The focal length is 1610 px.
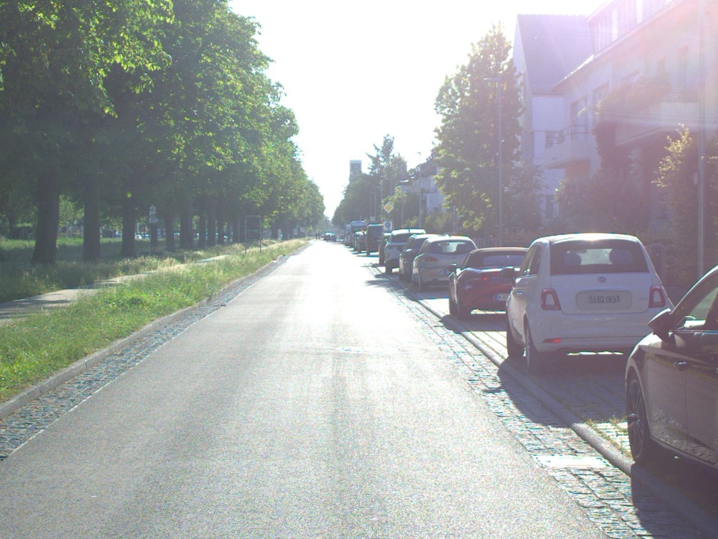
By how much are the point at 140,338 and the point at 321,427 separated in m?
9.90

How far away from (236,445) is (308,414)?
73.6 inches

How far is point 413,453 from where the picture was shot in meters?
11.6

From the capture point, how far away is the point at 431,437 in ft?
40.9

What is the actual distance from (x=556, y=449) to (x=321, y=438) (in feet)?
5.89

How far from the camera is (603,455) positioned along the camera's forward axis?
11693 millimetres

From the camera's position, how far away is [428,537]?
8.35 metres

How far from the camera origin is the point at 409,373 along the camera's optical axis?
17.9m

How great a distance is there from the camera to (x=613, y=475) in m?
10.8

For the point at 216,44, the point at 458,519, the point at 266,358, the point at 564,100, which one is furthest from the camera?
the point at 564,100

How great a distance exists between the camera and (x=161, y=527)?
339 inches

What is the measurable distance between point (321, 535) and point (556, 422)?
561cm

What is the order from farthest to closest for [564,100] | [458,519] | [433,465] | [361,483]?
[564,100] > [433,465] > [361,483] > [458,519]

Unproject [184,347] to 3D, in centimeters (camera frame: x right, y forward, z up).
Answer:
(-231, 2129, -102)

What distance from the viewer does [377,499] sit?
9570 mm

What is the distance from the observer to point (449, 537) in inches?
328

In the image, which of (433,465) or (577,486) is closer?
(577,486)

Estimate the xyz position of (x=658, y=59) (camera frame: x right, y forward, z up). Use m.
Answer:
(8.90, 47.99, 6.20)

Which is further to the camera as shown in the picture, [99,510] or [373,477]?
[373,477]

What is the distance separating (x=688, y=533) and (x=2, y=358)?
420 inches

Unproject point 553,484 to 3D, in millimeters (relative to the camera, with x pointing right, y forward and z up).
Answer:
(1237, 10275, -1354)

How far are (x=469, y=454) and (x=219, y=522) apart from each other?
3370 millimetres

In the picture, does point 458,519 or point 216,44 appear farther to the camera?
point 216,44
